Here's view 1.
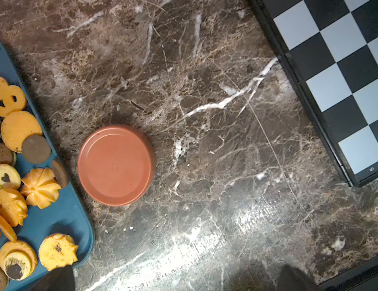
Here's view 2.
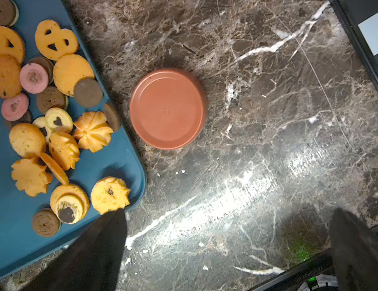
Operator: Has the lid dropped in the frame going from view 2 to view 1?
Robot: Yes.
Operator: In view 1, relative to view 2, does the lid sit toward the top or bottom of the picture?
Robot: Bottom.
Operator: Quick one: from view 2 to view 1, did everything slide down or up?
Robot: Down.
